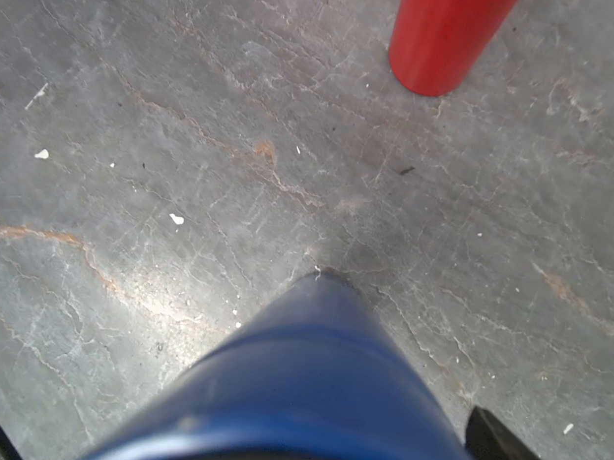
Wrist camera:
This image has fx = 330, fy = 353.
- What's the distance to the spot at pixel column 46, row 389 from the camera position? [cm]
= 25.8
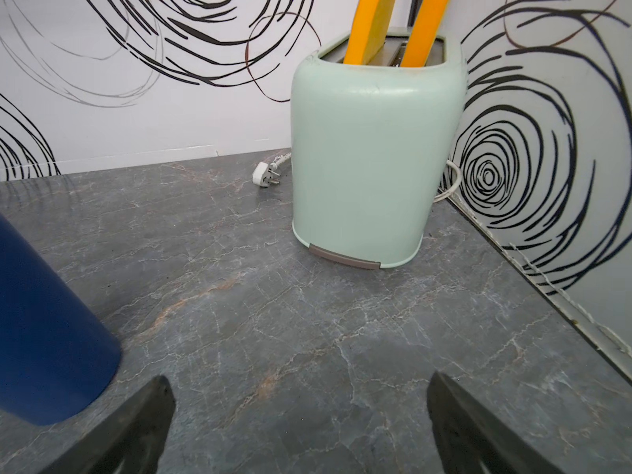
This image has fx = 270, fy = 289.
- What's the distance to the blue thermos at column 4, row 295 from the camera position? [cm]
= 12.2
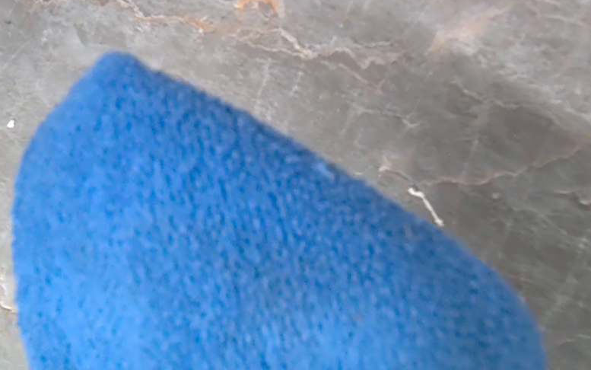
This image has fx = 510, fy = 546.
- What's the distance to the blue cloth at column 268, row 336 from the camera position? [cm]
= 6.9
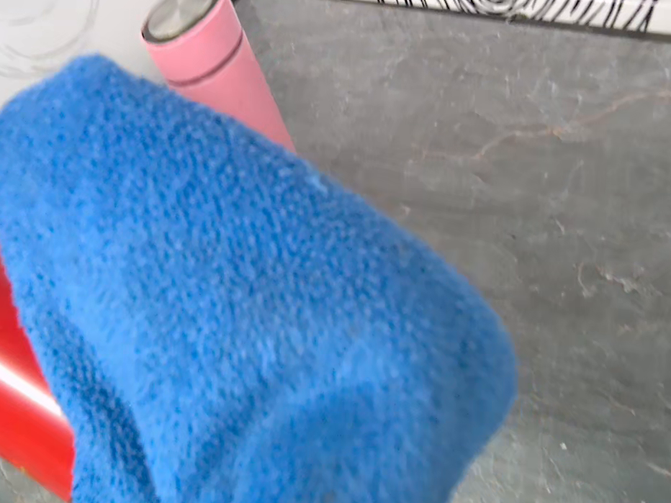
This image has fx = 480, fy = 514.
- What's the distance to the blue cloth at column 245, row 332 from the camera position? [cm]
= 5.8
